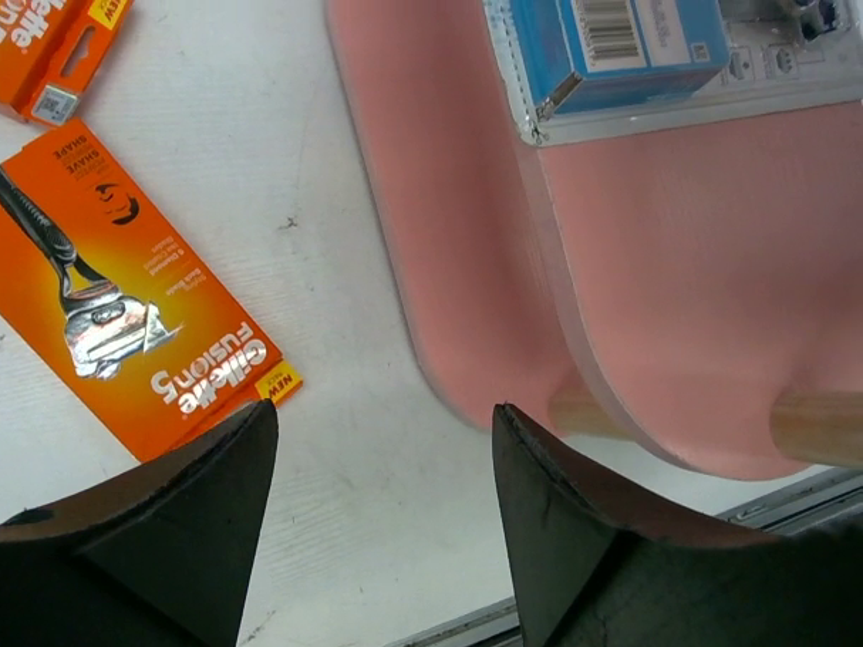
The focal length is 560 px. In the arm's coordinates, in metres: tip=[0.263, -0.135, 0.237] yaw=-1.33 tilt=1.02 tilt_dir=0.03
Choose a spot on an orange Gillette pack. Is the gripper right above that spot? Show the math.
Orange Gillette pack: at (64, 248)
Where the gripper would land: (289, 406)
Offset right in the image ≈ -0.127 m
Offset up in the image ≈ 0.085 m
Image right, in the arm's axes = (cos(yaw), sin(yaw)) = (cos(-1.33), sin(-1.33)) = (0.238, -0.971)
Image up, in the arm's axes = (-sin(yaw), cos(yaw)) = (0.971, 0.238)
Move = offset right · image right + offset up · image up = -0.127 · (0.238, -0.971) + 0.085 · (0.971, 0.238) = (0.052, 0.144) m
New position = tip + move = (0.263, -0.135) + (0.052, 0.144) = (0.315, 0.009) m
Length of the move = √(0.052² + 0.144²) = 0.153 m
Lined up (within 0.02 m)? 0.153 ≥ 0.02, so no
